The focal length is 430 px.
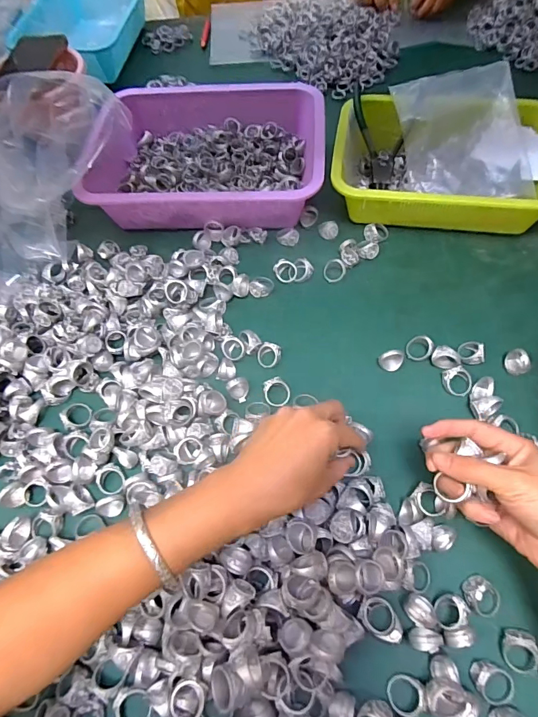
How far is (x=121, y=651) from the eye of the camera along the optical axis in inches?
12.73

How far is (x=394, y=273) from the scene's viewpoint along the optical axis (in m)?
0.514

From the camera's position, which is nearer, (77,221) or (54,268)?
(54,268)

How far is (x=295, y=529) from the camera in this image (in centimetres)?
35.3

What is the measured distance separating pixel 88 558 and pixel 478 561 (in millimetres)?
302

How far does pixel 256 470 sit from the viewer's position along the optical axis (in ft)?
0.976

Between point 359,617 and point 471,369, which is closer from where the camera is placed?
point 359,617

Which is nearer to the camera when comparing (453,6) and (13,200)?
(13,200)

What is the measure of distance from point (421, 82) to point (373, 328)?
12.97 inches

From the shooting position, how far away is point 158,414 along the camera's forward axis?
1.411 feet

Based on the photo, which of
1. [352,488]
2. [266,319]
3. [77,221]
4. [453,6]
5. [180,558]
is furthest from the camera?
[453,6]

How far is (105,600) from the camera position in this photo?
0.900 ft

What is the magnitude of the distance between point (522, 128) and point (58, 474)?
657 mm

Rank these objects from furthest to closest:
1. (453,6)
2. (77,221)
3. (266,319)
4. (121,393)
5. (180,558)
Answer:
(453,6)
(77,221)
(266,319)
(121,393)
(180,558)

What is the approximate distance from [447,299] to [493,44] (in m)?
0.529

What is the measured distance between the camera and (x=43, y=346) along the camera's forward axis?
0.472m

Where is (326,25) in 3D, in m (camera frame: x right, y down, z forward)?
(0.096, -0.552, 0.705)

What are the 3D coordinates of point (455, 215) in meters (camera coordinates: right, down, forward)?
(0.224, -0.172, 0.512)

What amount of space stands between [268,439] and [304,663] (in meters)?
0.170

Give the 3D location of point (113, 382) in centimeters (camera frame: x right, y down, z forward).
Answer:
(-16.5, 2.6, 45.2)

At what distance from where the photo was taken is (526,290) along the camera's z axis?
48.7 cm

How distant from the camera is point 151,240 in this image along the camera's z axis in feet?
2.021

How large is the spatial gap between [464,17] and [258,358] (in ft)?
2.514
